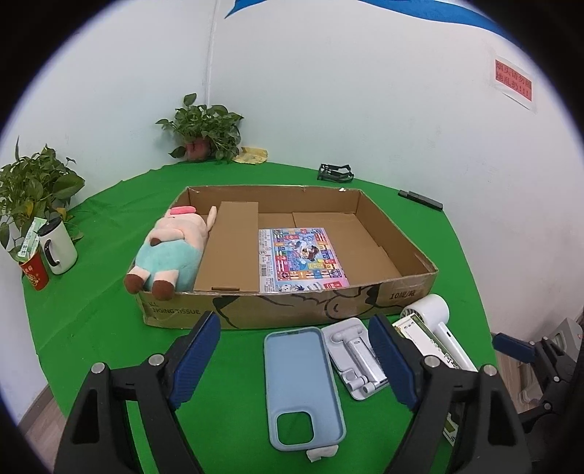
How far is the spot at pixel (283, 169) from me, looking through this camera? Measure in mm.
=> ~969 millimeters.
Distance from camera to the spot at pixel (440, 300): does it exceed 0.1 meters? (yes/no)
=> Yes.
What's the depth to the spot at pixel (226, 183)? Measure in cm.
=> ~75.7 centimeters.
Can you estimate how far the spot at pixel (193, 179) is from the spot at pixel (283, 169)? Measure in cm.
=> ~40.0 centimeters.
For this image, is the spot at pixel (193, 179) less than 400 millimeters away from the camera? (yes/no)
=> No.
